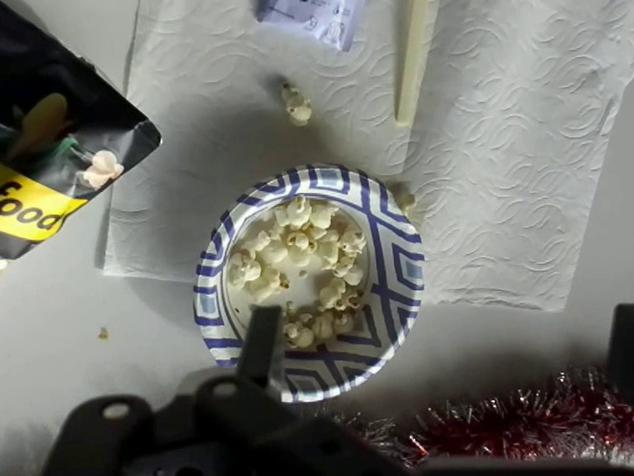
Q1. If you stretched a string from the blue plate at [394, 271] straight to the point at [103, 245], how long would it be? Answer in centimetres. Just the number.
A1. 17.8

Q2. distance camera the point at [56, 273]
Answer in centimetres. Just the number.
A2. 33.8

Q3. depth of the blue plate at [394, 271] relative to the point at [127, 40], how much more
Answer in centimetres. Just the number.
A3. 6.9

Q4. between the point at [239, 408] and the point at [249, 191] which is further from camera
A4. point at [249, 191]

Q5. distance camera the point at [103, 245]
Answer in centimetres. Just the number.
A5. 34.4

Q6. From where this photo was taken, how far away is the point at [443, 118]? Answer in centimetres. Just the number.
A6. 40.4

